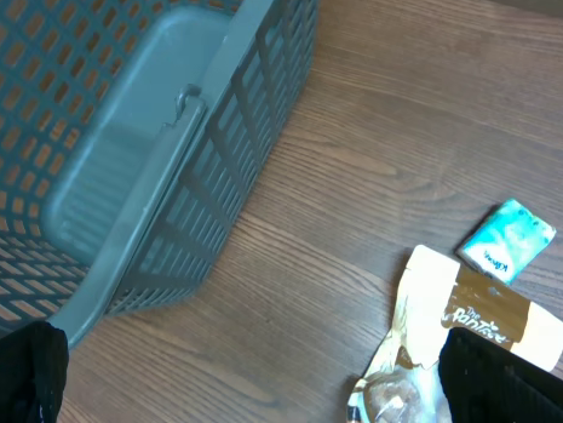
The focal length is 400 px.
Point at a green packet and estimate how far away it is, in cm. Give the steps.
Location: (512, 235)
Edge pixels: (480, 270), (533, 215)
Size in pixels = sqrt((533 - 480)**2 + (270 - 215)**2) = 76 px
True size ~ 7.5 cm
Depth = focal length * true size / size in pixels = 400 * 7.5 / 76 = 39.5 cm
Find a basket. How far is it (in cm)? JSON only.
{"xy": [74, 108], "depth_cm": 46.8}
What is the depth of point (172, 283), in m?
0.328
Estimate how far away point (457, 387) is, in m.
0.088
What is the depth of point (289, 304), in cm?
42.9
